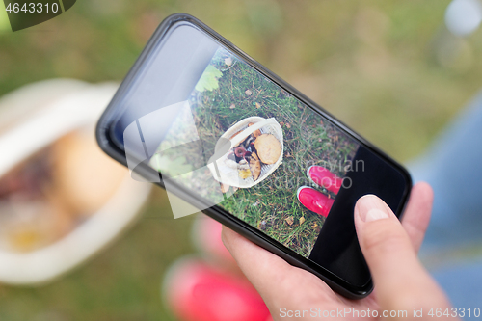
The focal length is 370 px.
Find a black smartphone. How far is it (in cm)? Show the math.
Pixel: (250, 152)
Edges: (131, 68), (371, 282)
Size in pixels = √((371 - 131)² + (282 - 68)²) = 322 px
Physical size ≈ 14.6 cm
Distance from the camera = focal length × physical size / size in pixels = 370 × 14.6 / 322 = 16.8 cm
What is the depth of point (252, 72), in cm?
17.5
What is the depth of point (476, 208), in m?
0.236
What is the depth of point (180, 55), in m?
0.158
